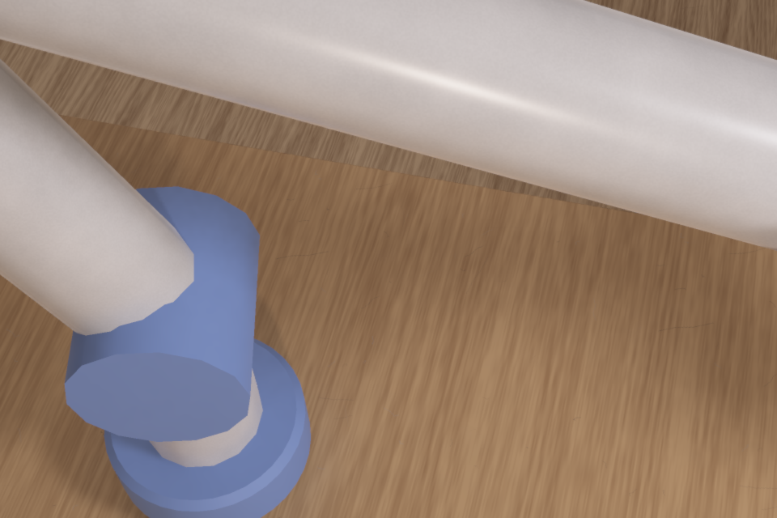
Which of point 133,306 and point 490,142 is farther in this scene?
point 133,306

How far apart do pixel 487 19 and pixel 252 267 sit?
218mm

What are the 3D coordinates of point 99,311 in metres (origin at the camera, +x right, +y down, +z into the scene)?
(-0.113, 0.020, 0.468)

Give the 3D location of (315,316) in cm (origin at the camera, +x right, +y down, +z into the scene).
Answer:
(-4.1, 3.2, 66.9)

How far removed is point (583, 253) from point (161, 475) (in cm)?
26.8

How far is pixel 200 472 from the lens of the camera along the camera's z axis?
57.8cm

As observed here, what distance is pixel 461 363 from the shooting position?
647 millimetres

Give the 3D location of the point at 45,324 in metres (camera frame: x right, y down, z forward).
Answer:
(-0.193, 0.037, 0.675)

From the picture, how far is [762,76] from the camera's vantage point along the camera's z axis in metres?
0.368

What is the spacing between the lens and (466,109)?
0.347 metres

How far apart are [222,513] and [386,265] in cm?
18.0

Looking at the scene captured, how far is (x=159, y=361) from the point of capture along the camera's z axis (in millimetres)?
474

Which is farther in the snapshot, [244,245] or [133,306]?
[244,245]

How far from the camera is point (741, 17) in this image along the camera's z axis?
1993 mm

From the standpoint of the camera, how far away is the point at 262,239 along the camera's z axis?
2.303 feet

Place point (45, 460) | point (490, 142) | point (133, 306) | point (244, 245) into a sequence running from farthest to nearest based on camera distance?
point (45, 460) → point (244, 245) → point (133, 306) → point (490, 142)

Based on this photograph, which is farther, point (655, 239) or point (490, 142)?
point (655, 239)

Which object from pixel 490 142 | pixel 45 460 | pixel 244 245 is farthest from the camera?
pixel 45 460

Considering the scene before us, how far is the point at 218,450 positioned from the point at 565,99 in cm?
29.4

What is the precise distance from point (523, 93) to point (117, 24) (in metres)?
0.116

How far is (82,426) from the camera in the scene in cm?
63.6

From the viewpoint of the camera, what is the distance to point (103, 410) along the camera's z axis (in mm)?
507
